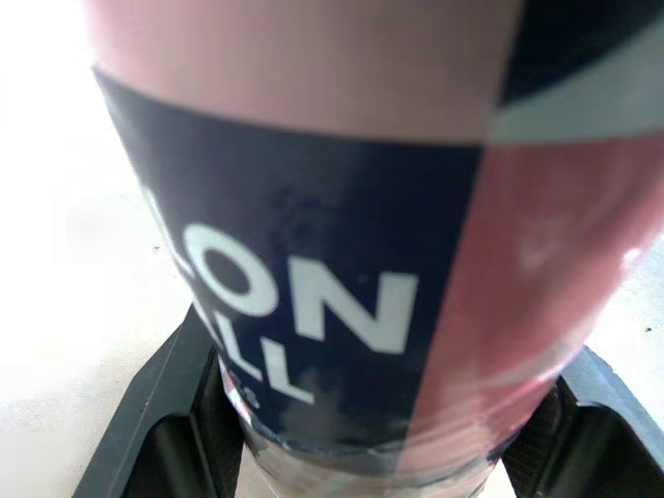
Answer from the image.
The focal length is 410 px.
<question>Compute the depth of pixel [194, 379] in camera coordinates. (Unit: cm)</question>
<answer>about 6.4cm</answer>
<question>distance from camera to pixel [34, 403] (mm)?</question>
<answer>about 99mm</answer>
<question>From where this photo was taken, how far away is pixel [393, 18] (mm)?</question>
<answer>about 32mm</answer>
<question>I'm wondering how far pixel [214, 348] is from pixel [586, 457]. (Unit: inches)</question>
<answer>about 2.4in</answer>
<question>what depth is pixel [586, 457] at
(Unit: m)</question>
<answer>about 0.062m</answer>
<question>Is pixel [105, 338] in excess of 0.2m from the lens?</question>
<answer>no</answer>
